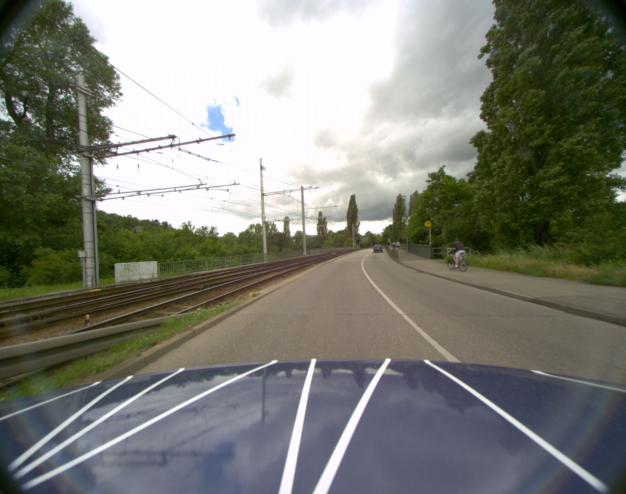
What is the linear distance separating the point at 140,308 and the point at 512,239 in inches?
775

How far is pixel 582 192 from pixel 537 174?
219 cm

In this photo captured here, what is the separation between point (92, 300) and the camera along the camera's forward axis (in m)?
9.19

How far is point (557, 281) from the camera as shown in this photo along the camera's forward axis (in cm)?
826

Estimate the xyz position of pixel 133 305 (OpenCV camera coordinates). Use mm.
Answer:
(-6429, 1995, 7826)

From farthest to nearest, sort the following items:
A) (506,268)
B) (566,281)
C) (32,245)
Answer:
1. (32,245)
2. (506,268)
3. (566,281)

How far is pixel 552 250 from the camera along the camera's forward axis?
1101cm

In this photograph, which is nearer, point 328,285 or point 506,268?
point 328,285

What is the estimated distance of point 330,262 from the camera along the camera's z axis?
21.3 meters

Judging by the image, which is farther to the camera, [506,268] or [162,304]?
[506,268]

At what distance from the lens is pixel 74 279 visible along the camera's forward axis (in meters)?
14.1

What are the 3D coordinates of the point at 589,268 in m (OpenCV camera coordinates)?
(8.93, 0.63, 7.12)

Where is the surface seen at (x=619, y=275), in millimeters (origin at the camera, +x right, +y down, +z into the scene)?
(9402, 816, 6781)

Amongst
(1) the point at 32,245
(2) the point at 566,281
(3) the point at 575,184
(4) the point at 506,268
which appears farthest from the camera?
(1) the point at 32,245

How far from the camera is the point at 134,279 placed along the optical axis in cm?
1443

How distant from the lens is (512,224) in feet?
42.1

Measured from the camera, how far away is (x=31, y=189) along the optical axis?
56.6ft

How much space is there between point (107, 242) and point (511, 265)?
29.2m

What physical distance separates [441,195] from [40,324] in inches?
1177

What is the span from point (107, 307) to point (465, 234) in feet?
78.0

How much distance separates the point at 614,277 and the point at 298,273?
13143mm

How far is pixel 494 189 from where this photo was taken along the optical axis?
14.9 meters

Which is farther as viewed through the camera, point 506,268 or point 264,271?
point 264,271
